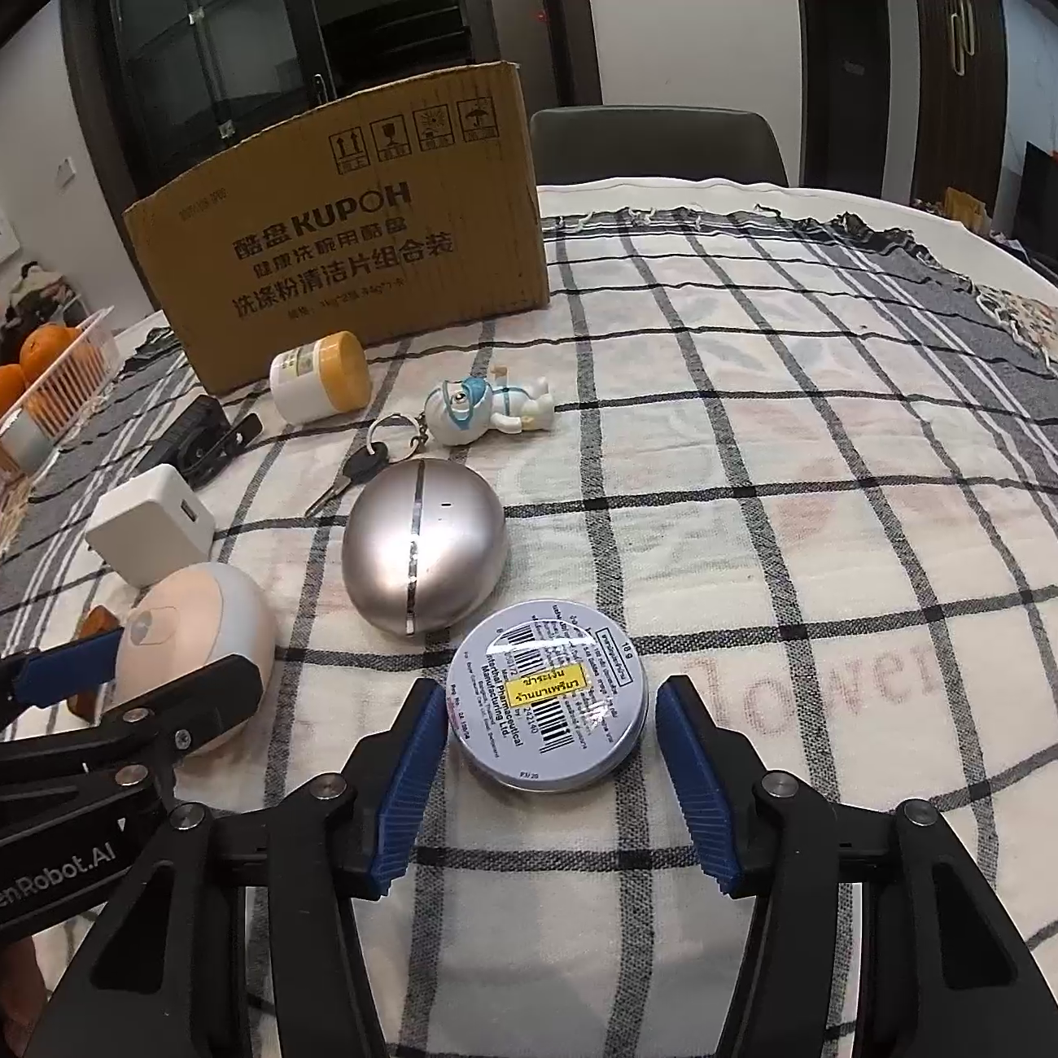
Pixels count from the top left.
Query: Which side should I shove the light from, right or left, so it slides out of the frame across the more distant side edge?
Result: left
Query: Panning which way, left or right, would carry the light out of view before it ever reaches the centre?
Result: right
